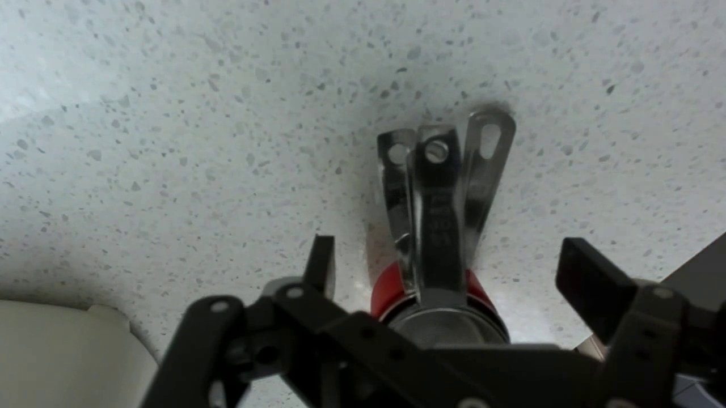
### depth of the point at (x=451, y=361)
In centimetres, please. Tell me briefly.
Roughly 8.8 centimeters.

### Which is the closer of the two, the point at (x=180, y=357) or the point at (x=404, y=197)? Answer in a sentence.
The point at (x=180, y=357) is nearer.

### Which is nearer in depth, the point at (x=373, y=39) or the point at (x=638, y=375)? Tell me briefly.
The point at (x=638, y=375).

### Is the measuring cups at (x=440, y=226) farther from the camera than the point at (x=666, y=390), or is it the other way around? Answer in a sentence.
The measuring cups at (x=440, y=226) are the more distant one.

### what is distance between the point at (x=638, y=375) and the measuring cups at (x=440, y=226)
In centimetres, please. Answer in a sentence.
My estimate is 8.8 centimeters.

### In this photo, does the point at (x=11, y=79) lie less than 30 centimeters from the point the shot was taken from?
Yes

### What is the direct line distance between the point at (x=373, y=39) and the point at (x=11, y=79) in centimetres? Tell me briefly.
Roughly 14.1 centimeters in a straight line.

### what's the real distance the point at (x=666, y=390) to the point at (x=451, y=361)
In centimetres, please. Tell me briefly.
Roughly 3.8 centimeters in a straight line.

